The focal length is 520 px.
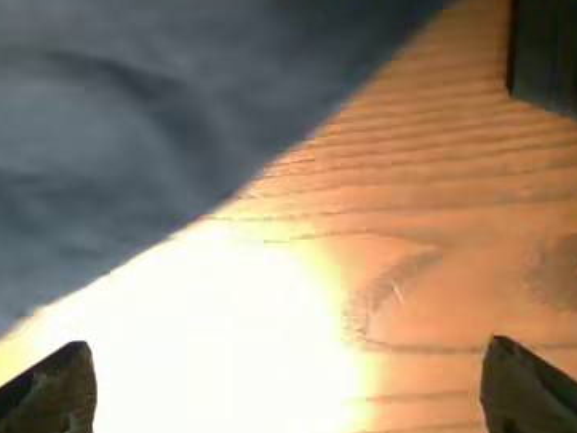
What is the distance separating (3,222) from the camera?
0.213 metres

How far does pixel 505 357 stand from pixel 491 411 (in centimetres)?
1.2

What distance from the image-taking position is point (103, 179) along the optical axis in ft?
0.694

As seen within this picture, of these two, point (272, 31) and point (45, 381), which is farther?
point (272, 31)

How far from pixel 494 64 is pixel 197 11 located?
0.123 metres

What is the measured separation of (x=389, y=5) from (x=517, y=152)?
0.271 feet

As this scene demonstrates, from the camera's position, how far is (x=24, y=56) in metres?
0.198

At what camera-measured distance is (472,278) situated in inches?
9.16

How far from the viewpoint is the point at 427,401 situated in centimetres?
24.5

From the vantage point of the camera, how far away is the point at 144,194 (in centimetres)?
21.4

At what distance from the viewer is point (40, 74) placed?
20.0 cm

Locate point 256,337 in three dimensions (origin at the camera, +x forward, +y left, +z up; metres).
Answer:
(0.233, 0.014, -0.054)

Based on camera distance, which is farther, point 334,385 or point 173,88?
point 334,385

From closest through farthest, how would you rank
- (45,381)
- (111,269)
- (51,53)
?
1. (45,381)
2. (51,53)
3. (111,269)

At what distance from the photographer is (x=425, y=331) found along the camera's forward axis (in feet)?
0.778

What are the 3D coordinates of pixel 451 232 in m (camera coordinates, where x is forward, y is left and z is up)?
(0.227, -0.071, -0.007)

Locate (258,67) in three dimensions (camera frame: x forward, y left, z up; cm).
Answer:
(20.5, 1.2, 6.0)

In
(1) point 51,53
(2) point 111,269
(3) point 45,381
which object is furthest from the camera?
(2) point 111,269

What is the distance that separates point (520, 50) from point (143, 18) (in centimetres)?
15.1

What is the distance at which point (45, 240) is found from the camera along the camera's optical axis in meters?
0.216

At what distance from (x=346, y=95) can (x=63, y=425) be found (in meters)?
0.162

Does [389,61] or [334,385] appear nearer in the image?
[389,61]

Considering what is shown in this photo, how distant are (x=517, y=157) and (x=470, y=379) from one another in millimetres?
104
